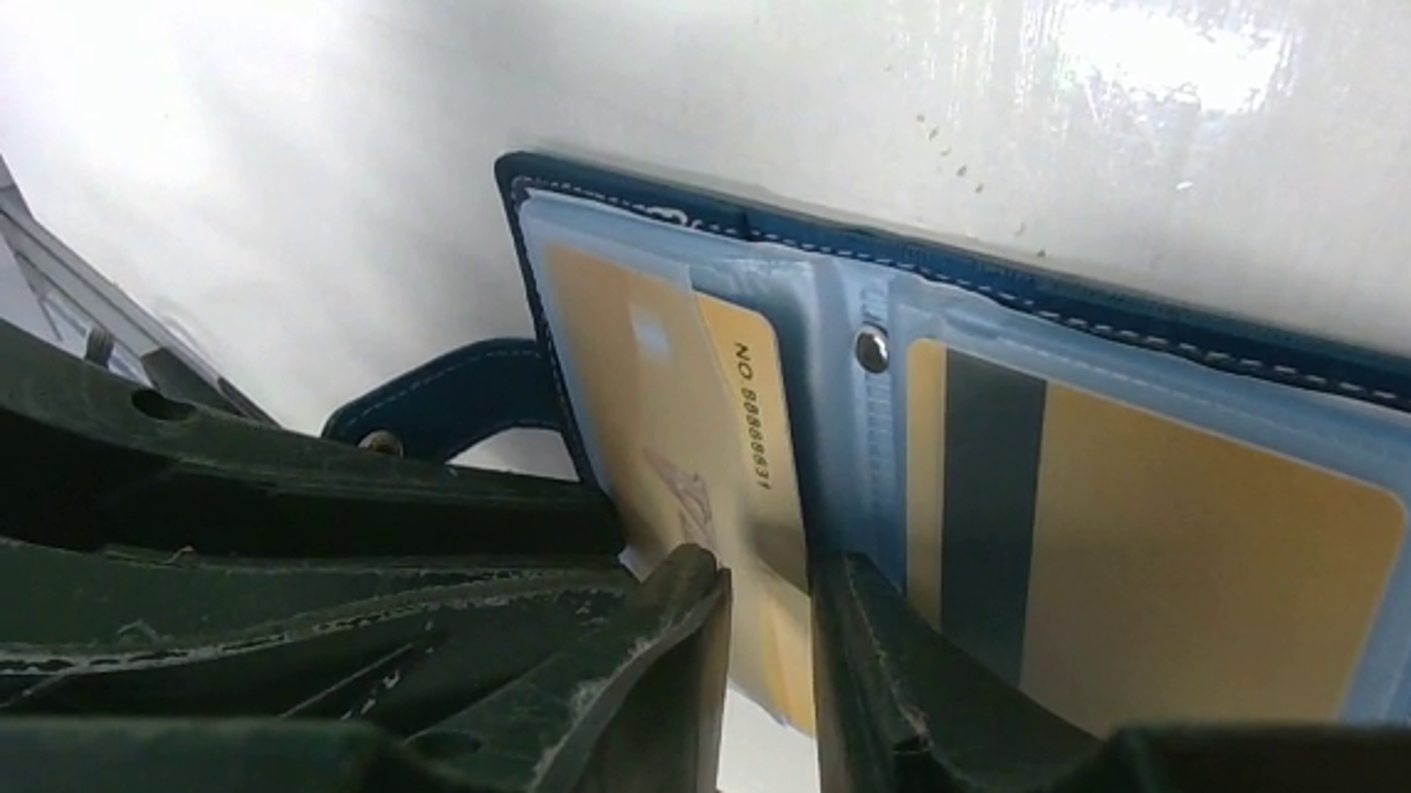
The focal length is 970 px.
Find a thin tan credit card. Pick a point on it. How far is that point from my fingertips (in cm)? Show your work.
Where the fingertips would meet: at (768, 564), depth ≈ 14.9 cm
Thin tan credit card: at (1145, 566), depth ≈ 10.7 cm
Ahead = object depth - fingertip depth = 10.7 - 14.9 = -4.2 cm
Right of the fingertips ≈ 4.2 cm
Down from the fingertips ≈ -0.5 cm
Straight-line distance = √(ahead² + right² + down²) = √((-4.2)² + 4.2² + (-0.5)²) = 6.0 cm
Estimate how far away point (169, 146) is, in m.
0.28
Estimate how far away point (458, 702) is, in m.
0.16
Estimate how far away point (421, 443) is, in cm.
18.6
